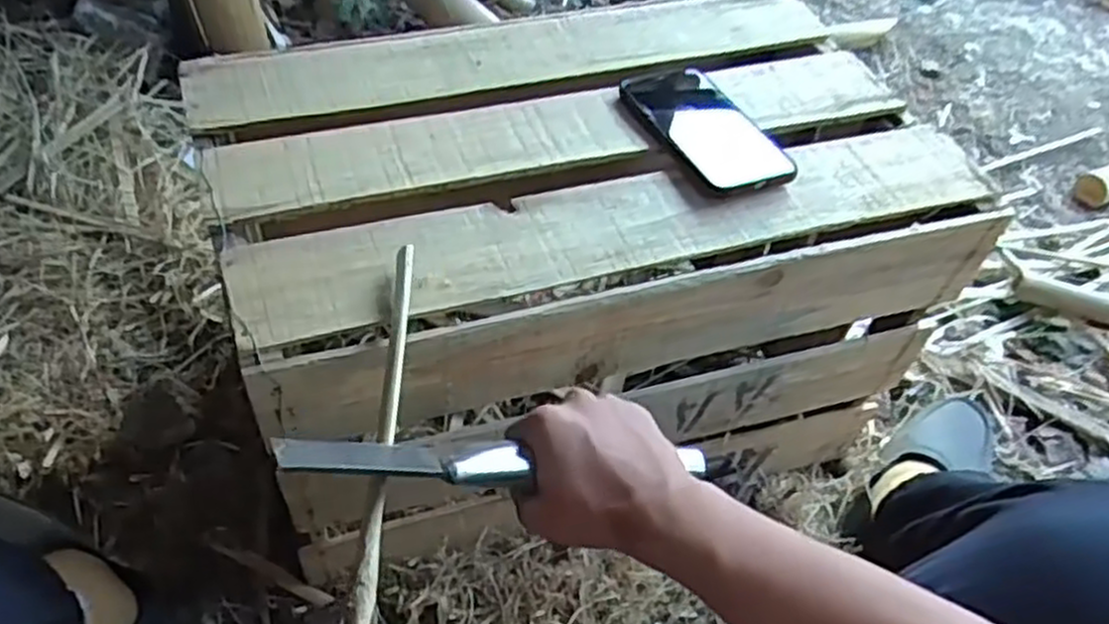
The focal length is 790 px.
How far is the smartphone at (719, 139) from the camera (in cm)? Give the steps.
Edge pixels: (619, 86), (796, 174)
Actual span across the view ≈ 16.1 cm
Span in the image = √((796 − 619)² + (174 − 86)²) = 198 px
Depth = focal length × actual span / span in the image = 790 × 16.1 / 198 = 64.2 cm
